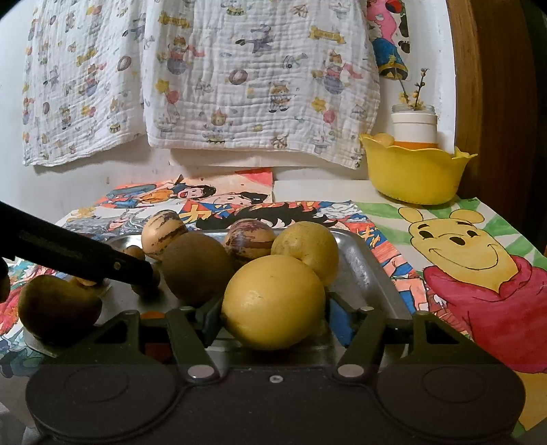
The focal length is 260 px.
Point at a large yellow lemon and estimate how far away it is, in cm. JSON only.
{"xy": [274, 299], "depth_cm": 11.8}
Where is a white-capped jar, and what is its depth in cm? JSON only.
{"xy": [414, 127], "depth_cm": 33.6}
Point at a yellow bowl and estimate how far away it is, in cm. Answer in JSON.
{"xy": [426, 176], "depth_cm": 32.8}
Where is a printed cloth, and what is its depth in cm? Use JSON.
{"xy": [230, 74], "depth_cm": 41.5}
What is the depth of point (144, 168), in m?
0.52
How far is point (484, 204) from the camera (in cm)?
34.4
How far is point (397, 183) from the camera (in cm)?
36.6
